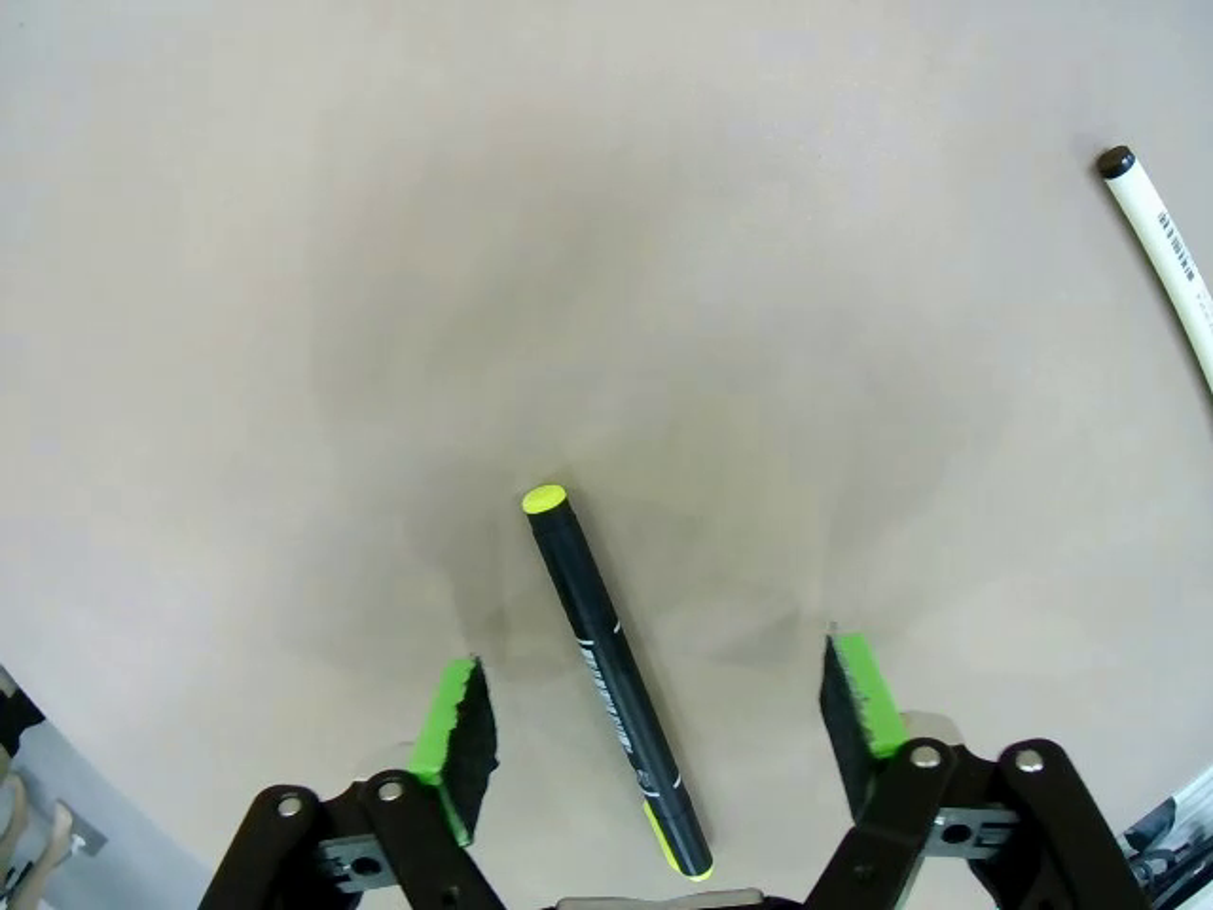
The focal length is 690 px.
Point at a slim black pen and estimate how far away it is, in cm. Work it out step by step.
Position in the image: (611, 672)
Endpoints: (599, 692), (641, 675)
Span in the image = √((641 − 599)² + (692 − 675)²) = 45 px
Actual span ≈ 1.0 cm
Distance = focal length × actual span ÷ span in the image = 690 × 1.0 ÷ 45 = 15.3 cm
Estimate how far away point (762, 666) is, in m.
0.159
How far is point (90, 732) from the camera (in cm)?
18.3
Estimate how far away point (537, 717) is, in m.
0.166
